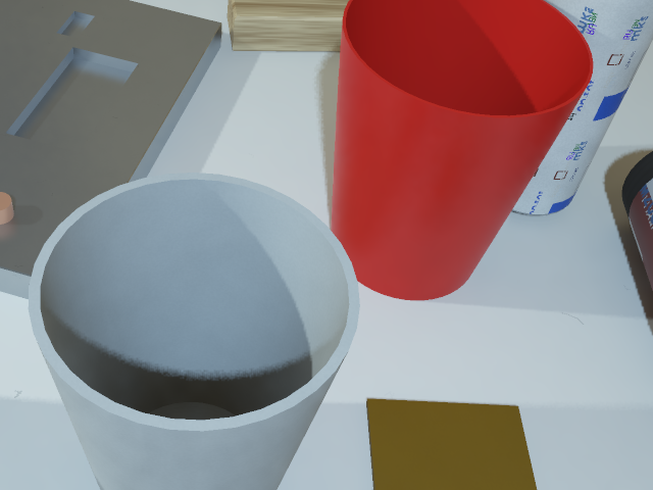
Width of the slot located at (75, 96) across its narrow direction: 37 mm
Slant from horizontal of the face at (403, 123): 85°
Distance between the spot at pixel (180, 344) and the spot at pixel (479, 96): 179 mm
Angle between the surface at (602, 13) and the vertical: 0°
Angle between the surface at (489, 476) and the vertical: 90°
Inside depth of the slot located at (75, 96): 7 mm
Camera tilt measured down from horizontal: 47°
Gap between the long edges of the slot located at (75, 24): 12 mm
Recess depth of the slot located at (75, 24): 4 mm
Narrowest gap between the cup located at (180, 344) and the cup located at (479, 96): 63 mm
